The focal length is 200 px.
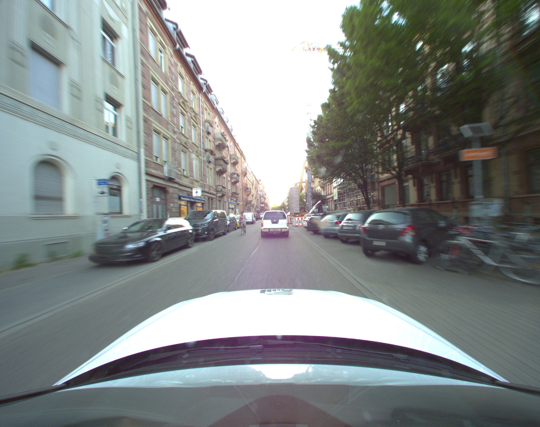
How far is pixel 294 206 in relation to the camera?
32.2 m

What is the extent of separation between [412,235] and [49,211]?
39.3 ft

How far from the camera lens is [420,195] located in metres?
16.8

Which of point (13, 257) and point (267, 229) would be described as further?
point (267, 229)

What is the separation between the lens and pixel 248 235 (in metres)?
14.4

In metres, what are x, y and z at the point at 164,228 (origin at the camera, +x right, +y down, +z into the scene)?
(-4.06, 0.59, 7.51)

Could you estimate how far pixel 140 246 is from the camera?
242 inches

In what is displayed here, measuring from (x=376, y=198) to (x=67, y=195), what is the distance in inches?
1024

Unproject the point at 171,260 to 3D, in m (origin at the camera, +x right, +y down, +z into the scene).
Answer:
(-3.40, 1.59, 6.74)

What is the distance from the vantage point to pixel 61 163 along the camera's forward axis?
766 cm

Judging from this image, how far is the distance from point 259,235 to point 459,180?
1362 centimetres

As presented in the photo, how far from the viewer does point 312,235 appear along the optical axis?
13.4 metres

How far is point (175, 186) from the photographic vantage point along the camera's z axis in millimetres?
15701

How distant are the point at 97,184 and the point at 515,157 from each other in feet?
64.6

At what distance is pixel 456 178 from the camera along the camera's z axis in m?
13.3

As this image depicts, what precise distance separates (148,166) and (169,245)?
7.43 meters

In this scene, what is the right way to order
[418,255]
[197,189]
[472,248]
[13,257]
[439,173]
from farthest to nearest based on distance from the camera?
[197,189] > [439,173] > [13,257] > [418,255] > [472,248]

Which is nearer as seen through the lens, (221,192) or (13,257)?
(13,257)

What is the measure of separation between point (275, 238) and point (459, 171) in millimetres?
12627

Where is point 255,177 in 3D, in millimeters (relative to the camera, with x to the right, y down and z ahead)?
(-7090, -12975, 76662)

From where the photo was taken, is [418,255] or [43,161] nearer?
[418,255]

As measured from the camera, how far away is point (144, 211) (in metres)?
12.0

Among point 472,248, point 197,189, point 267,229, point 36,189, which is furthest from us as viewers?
point 197,189
